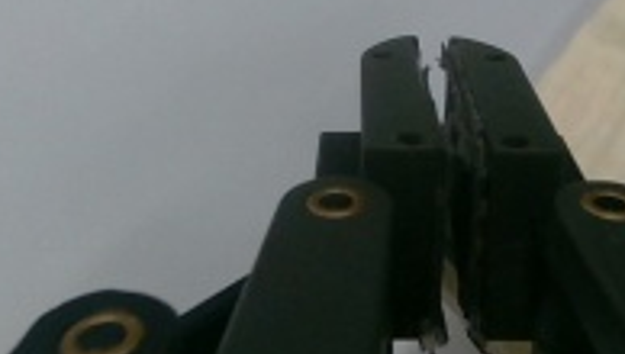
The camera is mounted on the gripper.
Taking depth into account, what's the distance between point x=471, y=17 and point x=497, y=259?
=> 5in
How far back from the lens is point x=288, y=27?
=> 8in
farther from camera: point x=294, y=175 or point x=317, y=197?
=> Point x=294, y=175
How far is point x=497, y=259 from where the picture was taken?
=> 3in
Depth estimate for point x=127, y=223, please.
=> 7in
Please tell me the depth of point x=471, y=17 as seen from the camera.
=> 8in
